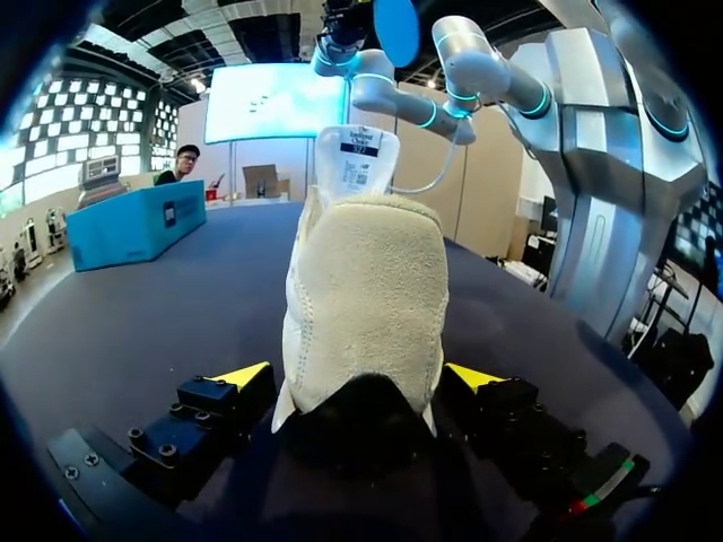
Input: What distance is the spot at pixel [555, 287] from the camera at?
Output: Close to 0.537 m.
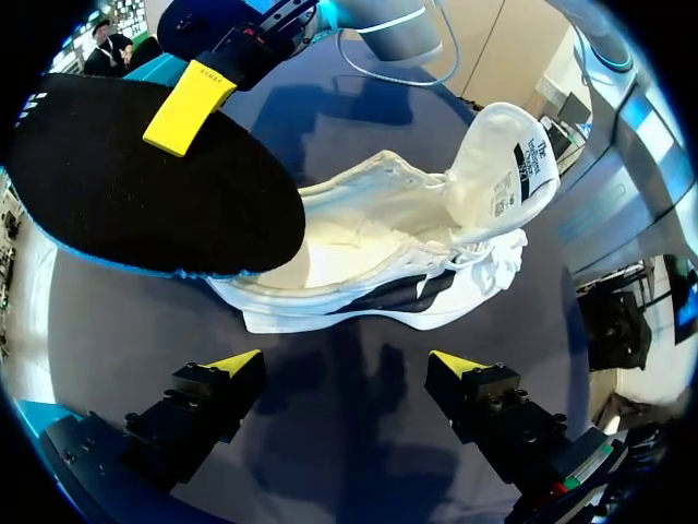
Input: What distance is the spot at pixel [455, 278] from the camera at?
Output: Close to 0.164 m.
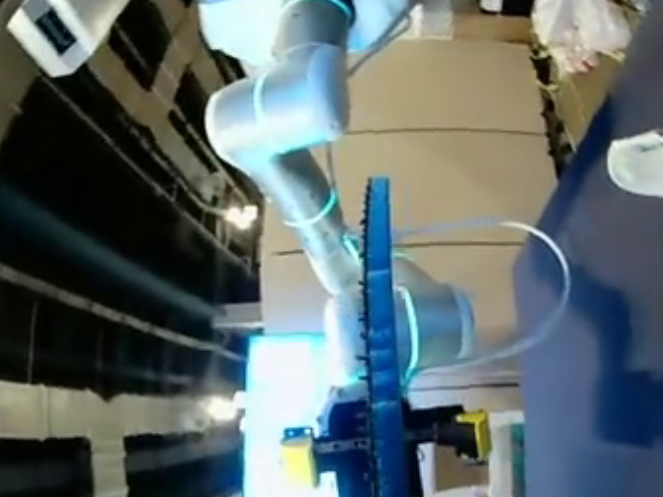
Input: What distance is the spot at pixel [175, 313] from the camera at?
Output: Close to 5.706 m.
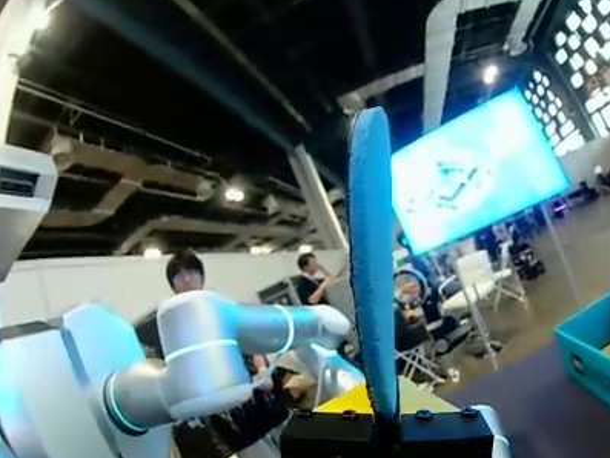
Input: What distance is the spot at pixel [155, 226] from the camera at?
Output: Close to 5.934 m.
